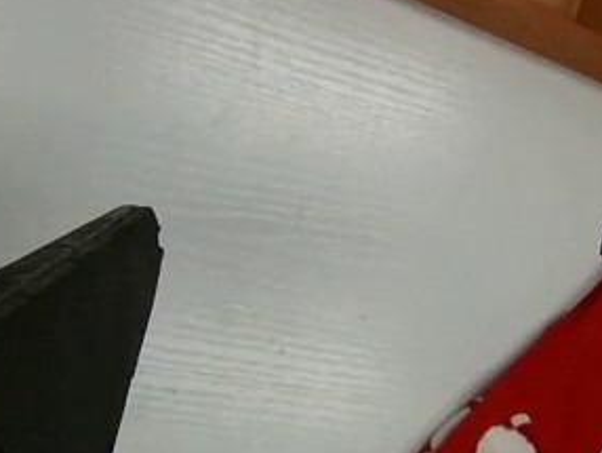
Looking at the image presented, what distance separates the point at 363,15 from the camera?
1.097 feet

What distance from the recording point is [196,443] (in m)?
0.338

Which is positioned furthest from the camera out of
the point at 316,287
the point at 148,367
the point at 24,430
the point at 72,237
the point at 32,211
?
the point at 316,287

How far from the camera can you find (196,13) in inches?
12.05

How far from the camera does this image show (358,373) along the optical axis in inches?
14.33

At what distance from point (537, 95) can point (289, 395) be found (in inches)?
6.97

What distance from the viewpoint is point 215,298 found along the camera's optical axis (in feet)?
1.082

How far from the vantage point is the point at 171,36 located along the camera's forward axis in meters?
0.304

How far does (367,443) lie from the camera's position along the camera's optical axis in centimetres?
37.2

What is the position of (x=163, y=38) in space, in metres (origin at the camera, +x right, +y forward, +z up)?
(-0.050, 0.303, 0.068)

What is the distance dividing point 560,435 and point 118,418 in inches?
12.65

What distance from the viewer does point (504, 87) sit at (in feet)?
1.215

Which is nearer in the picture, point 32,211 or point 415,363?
point 32,211

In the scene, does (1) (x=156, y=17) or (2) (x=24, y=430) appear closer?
(2) (x=24, y=430)

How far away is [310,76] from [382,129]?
40 mm

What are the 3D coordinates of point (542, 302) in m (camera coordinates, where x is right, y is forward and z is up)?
(0.119, 0.402, -0.038)

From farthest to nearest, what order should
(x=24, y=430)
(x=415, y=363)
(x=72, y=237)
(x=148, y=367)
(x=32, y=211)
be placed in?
(x=415, y=363) → (x=148, y=367) → (x=32, y=211) → (x=72, y=237) → (x=24, y=430)

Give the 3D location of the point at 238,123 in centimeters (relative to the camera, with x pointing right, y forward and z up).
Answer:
(-2.3, 32.0, 4.0)

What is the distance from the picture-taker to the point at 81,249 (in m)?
0.125

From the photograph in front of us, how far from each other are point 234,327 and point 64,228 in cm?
7.6

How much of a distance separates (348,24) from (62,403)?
24.4 centimetres

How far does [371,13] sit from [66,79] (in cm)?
12.3
